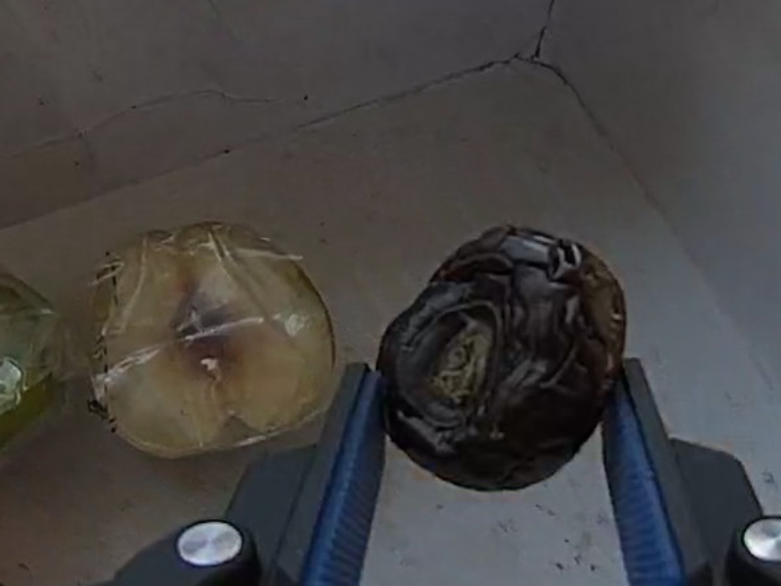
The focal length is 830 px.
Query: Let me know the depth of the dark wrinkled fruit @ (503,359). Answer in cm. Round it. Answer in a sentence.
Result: The distance from the camera to the dark wrinkled fruit @ (503,359) is 11 cm.
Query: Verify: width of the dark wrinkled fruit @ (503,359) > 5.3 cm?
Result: No.
